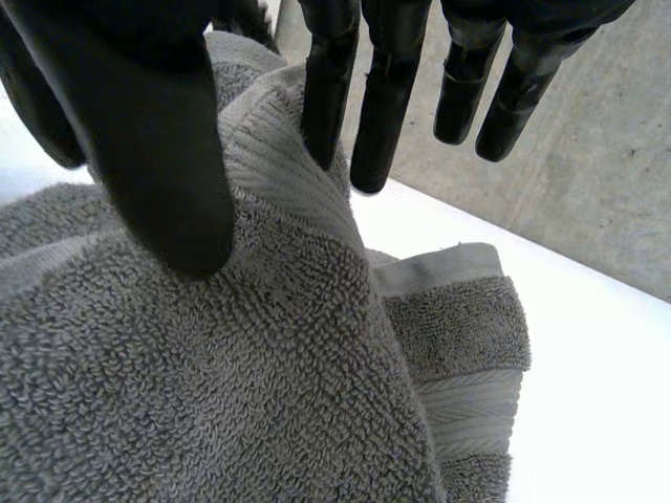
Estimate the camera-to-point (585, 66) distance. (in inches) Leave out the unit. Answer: 20.6
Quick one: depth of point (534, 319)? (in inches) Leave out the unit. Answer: 14.7
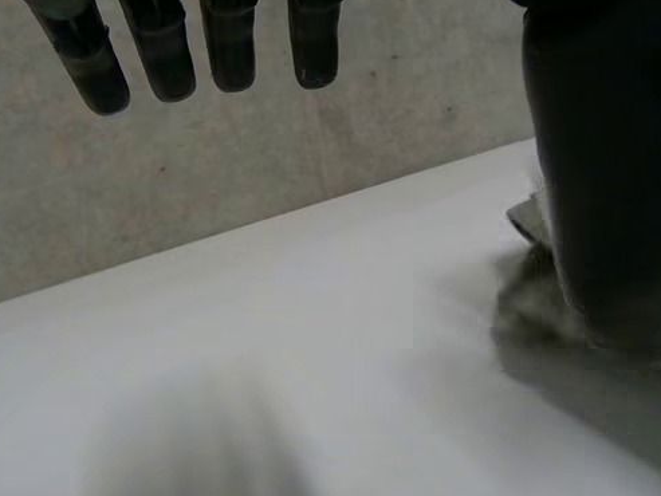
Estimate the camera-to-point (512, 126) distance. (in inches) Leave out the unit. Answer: 32.8
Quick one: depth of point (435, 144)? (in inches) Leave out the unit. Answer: 31.0
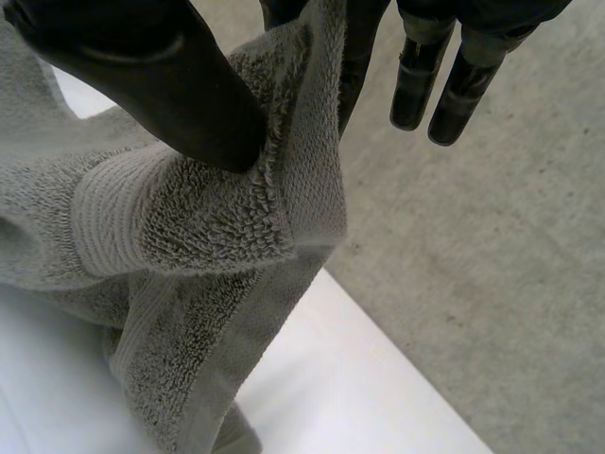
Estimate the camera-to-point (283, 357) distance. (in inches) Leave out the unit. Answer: 18.3
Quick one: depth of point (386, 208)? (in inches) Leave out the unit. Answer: 26.4
